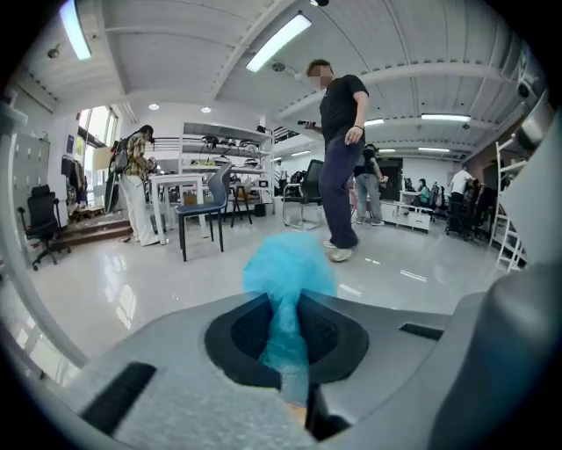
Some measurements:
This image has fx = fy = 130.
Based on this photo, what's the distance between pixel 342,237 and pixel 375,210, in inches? That's roughly 69.0 inches.
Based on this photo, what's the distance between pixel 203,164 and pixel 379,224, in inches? That's roughly 136.9 inches.
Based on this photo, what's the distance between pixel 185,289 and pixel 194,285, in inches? That's roughly 2.5 inches.
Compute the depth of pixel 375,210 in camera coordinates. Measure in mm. Close to 2177 millimeters.
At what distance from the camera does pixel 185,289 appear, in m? Its depth is about 0.654 meters.
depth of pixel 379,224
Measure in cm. Around 221.2 centimeters.
